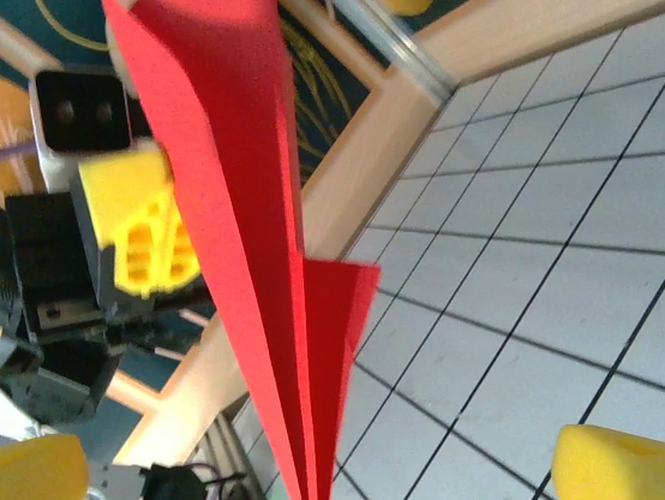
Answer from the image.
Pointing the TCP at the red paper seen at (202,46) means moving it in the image up.
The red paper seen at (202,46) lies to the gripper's left.
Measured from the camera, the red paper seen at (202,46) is 13.6 centimetres away.
